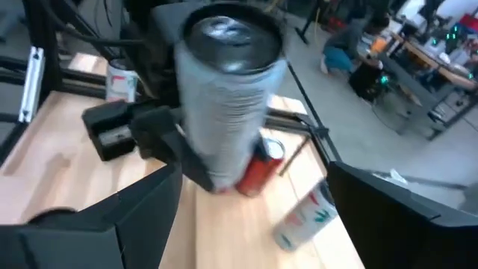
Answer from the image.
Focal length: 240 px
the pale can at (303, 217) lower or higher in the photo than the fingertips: lower
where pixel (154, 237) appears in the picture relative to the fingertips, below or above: below
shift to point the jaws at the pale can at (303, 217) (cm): 9.0 right, then 19.7 down
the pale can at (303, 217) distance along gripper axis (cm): 20.8
